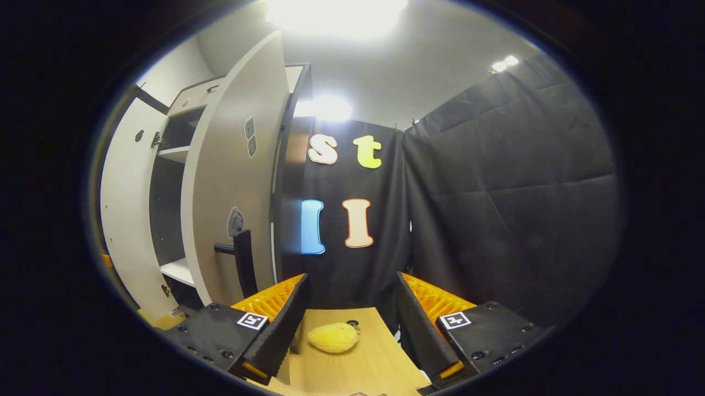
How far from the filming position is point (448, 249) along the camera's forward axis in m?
0.619

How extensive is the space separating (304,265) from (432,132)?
0.945 m

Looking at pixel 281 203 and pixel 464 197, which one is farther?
pixel 464 197

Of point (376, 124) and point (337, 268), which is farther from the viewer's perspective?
point (376, 124)

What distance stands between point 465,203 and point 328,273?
0.683m

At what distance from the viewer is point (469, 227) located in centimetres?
51.9

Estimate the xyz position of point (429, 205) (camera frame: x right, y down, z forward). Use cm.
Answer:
(35.1, 1.6, 76.7)

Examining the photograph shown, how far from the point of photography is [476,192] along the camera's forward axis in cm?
50.3

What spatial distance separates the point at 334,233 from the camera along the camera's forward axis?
80.4cm

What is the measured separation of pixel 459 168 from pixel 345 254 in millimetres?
669

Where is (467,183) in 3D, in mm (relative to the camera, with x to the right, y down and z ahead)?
(415, -76, 541)

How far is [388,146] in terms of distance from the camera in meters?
1.060

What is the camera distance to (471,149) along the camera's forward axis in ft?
1.704

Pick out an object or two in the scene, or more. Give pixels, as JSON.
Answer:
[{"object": "table", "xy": [352, 368]}]

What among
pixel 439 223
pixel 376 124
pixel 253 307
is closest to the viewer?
pixel 253 307

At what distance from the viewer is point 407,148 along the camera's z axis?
991mm

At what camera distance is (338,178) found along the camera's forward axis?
0.877 m

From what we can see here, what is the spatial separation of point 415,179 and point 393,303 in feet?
2.646
